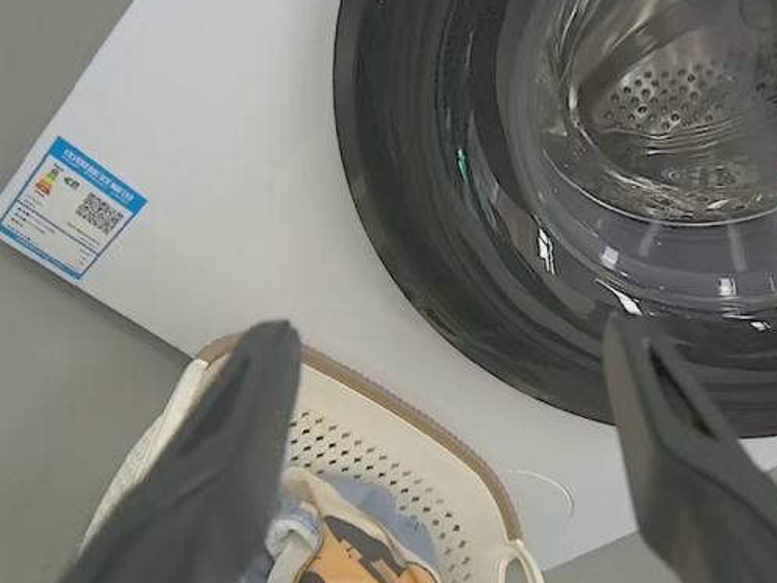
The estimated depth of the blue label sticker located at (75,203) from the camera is 51.5 cm.
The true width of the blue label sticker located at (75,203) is 6.7 cm.
